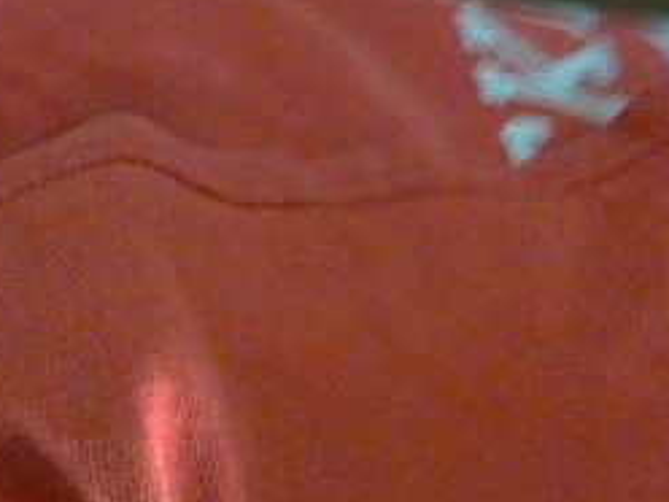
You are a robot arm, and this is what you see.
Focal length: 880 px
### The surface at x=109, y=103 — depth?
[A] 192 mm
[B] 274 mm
A

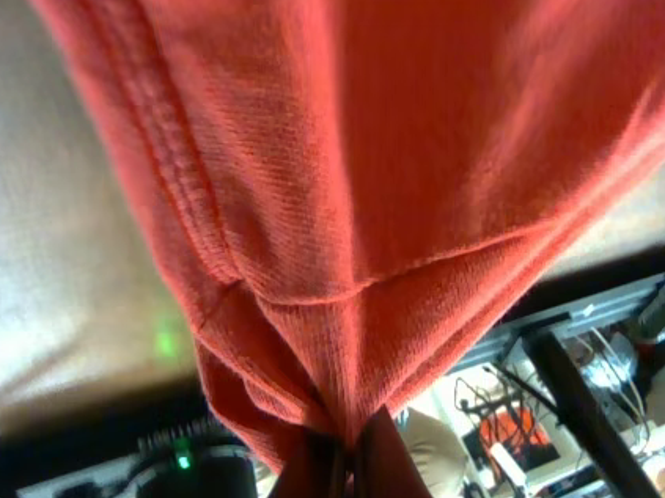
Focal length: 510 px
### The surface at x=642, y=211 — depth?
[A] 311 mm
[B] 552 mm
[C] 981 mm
A

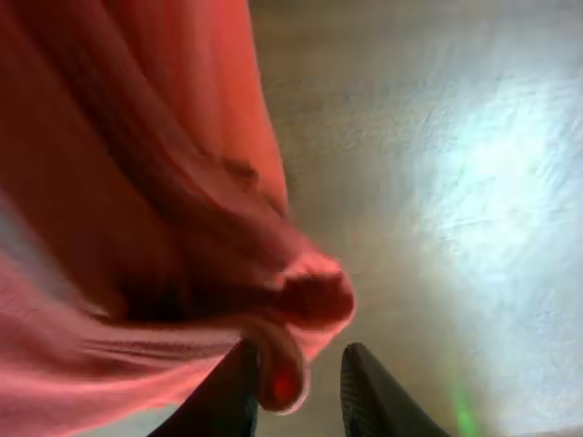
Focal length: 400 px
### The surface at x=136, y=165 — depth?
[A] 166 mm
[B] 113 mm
B

